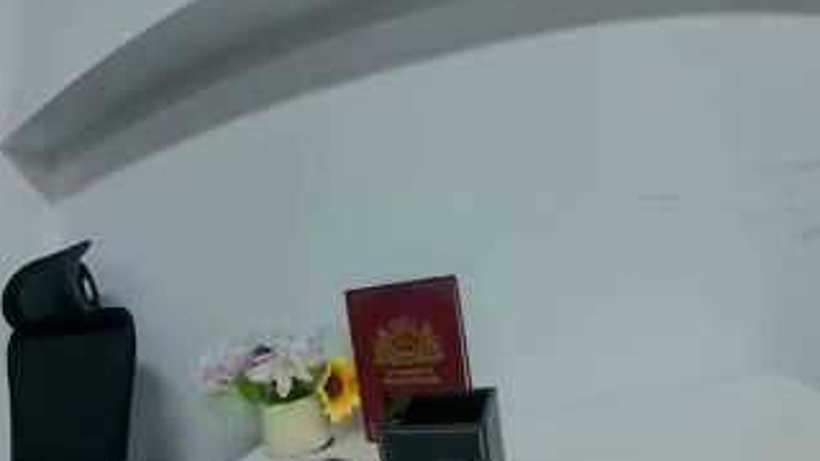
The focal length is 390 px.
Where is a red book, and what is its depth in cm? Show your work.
Location: (406, 326)
Endpoints: (357, 366), (464, 350)
Span in the image = sqrt((464 - 357)^2 + (366 - 350)^2) = 108 px
Actual span ≈ 15.1 cm
Depth = focal length * actual span / span in the image = 390 * 15.1 / 108 = 54.5 cm
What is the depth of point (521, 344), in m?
0.562
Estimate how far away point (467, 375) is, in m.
0.490
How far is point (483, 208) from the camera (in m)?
0.567
